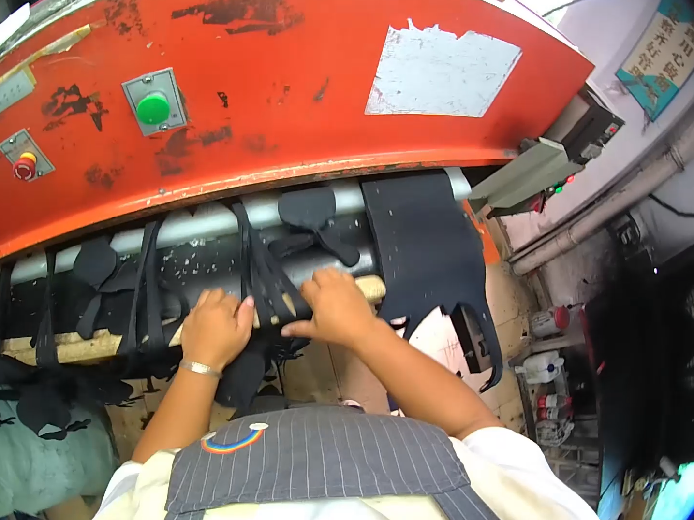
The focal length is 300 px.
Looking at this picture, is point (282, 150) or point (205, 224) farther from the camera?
point (205, 224)

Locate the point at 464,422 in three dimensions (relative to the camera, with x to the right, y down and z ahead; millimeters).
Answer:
(146, 192, 297)

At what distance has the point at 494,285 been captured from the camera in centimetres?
186.4

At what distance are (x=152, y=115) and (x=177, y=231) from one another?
10.01 inches

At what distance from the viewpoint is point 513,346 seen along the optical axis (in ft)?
5.464

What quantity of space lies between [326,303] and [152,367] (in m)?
0.323

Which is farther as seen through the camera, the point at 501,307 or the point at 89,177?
the point at 501,307

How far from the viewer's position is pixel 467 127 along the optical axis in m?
0.486

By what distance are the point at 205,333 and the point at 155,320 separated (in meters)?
0.100

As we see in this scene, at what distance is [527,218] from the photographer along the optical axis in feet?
5.209

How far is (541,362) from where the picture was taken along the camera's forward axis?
58.87 inches

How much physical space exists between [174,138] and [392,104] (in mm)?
311

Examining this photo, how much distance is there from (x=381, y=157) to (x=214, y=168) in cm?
27.7

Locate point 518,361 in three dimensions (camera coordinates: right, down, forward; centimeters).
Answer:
(113.3, 64.6, 162.1)

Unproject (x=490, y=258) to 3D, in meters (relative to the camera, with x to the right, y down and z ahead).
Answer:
(0.977, -0.014, 1.850)

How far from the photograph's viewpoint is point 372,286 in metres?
0.477

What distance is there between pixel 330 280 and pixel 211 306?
0.172 meters

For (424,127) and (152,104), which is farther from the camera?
(424,127)

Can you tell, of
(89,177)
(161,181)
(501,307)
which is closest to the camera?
(89,177)

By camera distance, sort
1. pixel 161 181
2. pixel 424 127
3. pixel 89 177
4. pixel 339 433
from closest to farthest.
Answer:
1. pixel 339 433
2. pixel 89 177
3. pixel 161 181
4. pixel 424 127

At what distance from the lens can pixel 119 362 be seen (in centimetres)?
35.2

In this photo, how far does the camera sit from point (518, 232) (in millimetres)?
1705

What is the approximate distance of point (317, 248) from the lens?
524 millimetres
